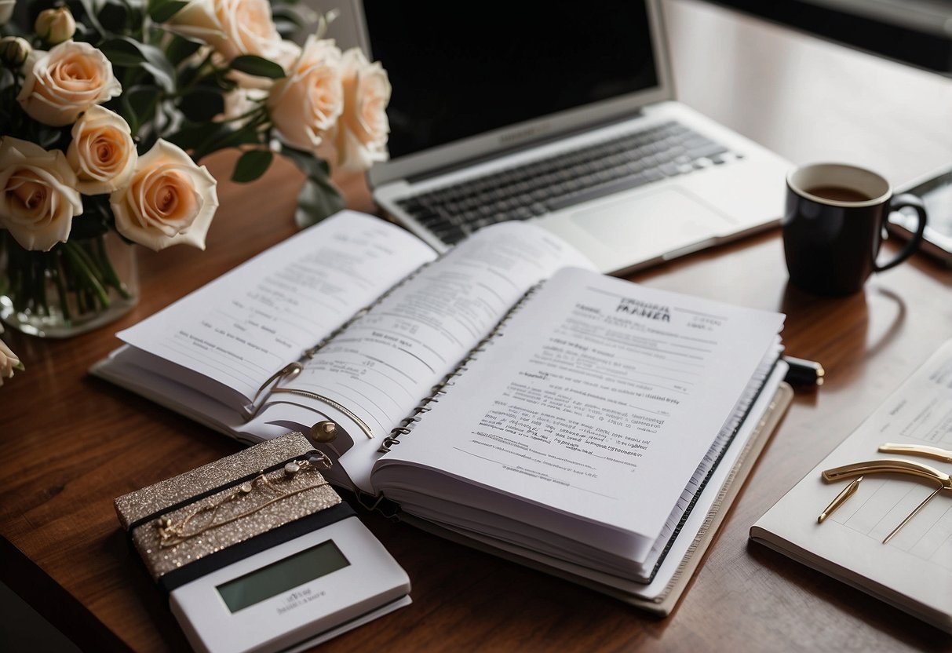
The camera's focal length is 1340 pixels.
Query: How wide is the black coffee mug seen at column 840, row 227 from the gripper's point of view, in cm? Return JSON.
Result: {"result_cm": 8.7}
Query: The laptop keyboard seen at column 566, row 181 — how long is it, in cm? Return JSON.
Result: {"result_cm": 26.0}
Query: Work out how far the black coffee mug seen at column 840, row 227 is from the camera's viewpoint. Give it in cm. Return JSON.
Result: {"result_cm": 86.7}
